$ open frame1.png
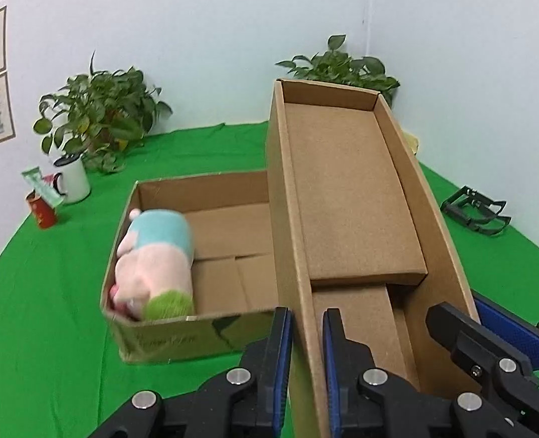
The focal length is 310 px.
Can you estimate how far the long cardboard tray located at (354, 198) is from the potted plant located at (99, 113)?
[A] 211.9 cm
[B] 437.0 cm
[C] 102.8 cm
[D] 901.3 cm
C
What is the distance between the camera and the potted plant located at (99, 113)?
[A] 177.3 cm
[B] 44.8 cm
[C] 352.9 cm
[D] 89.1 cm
D
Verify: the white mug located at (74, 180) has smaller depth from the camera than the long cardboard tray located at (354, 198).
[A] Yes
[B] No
B
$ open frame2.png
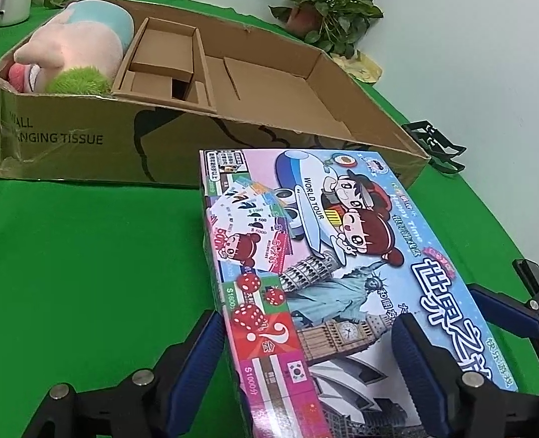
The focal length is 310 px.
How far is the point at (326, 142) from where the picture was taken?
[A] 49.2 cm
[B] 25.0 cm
B
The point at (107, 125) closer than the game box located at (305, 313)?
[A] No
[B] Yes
A
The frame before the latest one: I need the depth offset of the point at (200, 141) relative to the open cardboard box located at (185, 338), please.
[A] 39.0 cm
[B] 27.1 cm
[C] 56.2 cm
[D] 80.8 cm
D
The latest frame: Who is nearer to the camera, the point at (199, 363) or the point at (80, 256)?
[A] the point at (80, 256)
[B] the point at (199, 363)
B
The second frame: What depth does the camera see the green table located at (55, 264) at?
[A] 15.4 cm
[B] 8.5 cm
A
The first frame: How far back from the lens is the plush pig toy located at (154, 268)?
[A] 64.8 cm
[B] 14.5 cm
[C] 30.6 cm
C
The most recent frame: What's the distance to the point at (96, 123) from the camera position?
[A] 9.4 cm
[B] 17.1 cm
B
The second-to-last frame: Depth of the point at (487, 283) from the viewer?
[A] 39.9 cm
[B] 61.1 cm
A
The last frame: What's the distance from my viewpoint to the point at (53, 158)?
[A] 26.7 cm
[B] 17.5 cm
B
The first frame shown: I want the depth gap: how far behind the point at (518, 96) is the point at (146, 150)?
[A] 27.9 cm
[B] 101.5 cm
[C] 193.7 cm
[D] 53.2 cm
D
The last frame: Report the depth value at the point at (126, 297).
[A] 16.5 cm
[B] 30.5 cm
A
